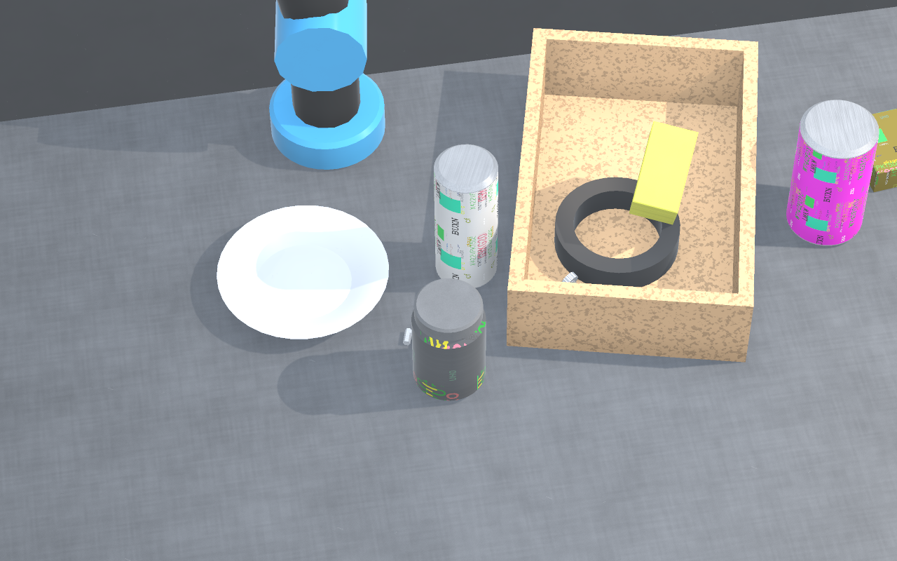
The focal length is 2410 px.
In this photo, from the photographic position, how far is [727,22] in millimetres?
2737

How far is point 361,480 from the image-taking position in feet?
6.369

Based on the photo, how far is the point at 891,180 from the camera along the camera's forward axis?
6.959ft

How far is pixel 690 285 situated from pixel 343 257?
30.0 cm

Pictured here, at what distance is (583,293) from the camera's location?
6.444ft

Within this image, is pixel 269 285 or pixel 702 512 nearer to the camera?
pixel 702 512

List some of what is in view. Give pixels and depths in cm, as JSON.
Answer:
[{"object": "plate", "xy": [303, 272], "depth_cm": 207.2}]

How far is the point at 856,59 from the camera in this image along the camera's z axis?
2229 mm

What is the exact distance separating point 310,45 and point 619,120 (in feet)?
1.025

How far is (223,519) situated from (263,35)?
844mm

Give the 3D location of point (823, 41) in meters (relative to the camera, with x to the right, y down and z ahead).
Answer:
(0.349, -0.222, 2.244)

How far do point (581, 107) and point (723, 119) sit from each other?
129 mm

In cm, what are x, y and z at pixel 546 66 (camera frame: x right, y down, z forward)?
(8.9, -19.2, 217.3)

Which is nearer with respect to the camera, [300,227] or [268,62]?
[300,227]

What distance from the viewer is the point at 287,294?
2057 millimetres

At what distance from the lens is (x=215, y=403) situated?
1990 mm

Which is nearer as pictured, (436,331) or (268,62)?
(436,331)

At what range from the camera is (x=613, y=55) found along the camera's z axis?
2154mm
